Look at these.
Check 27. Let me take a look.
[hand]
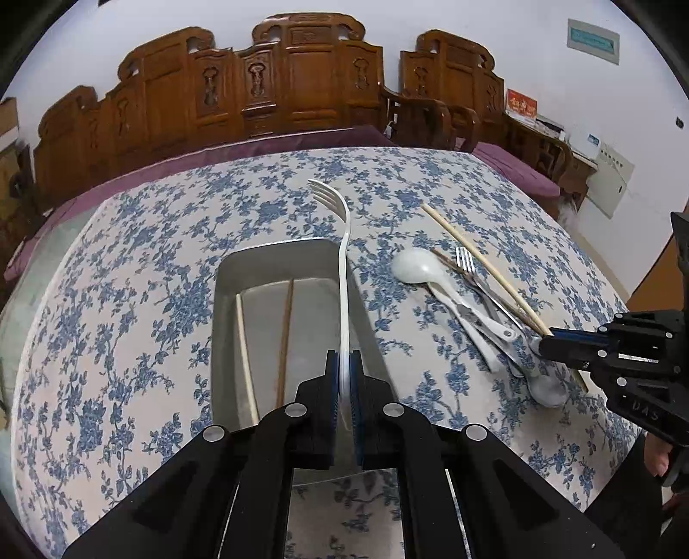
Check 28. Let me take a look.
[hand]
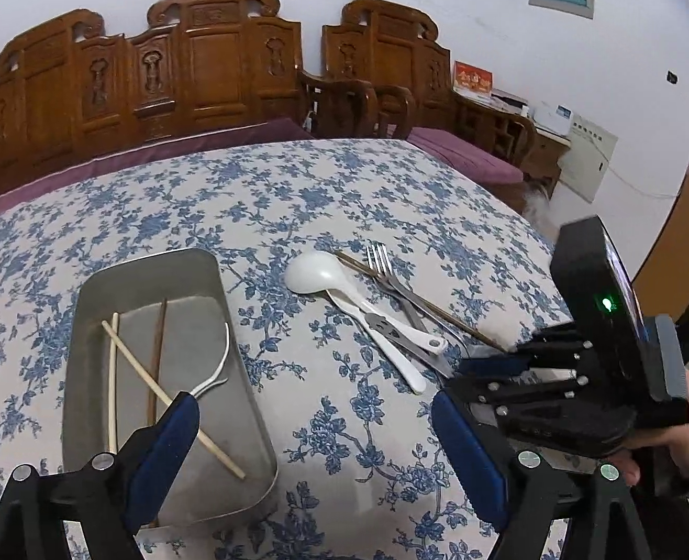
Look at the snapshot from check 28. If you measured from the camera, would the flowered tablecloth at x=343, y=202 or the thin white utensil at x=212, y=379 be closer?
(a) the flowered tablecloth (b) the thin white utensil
b
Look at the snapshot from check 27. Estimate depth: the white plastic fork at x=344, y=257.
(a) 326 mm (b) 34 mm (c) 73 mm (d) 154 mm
d
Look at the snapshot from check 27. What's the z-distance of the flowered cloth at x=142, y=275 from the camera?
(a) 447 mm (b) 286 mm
b
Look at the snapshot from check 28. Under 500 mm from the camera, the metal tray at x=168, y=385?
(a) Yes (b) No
a
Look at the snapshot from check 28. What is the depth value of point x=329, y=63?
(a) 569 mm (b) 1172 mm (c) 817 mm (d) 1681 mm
b
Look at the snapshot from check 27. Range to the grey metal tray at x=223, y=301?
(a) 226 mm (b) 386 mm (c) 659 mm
a
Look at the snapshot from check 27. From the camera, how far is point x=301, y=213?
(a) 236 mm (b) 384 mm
b
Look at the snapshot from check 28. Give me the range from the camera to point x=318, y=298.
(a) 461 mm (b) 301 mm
b
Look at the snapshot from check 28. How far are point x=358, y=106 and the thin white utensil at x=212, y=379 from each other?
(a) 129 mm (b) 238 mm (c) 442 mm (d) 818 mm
d
